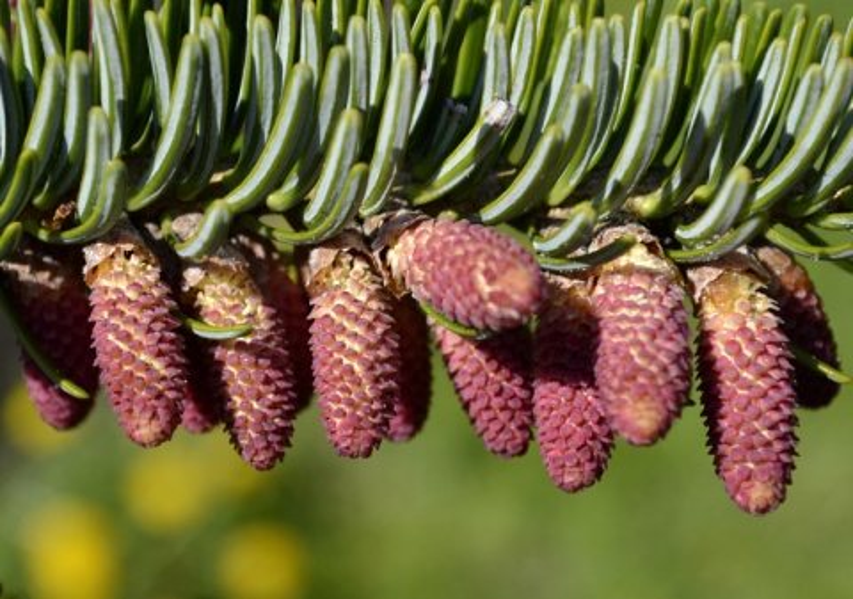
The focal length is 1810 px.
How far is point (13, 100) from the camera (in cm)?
13.1
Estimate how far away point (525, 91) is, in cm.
14.4
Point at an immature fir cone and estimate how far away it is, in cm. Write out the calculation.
Position in the image: (745, 383)
Edge pixels: (725, 258), (765, 512)
Size in pixels = √((765 − 725)² + (512 − 258)²) = 257 px
Physical size ≈ 1.9 cm
Depth = focal length × physical size / size in pixels = 1810 × 1.9 / 257 = 13.4 cm
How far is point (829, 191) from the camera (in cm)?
14.3
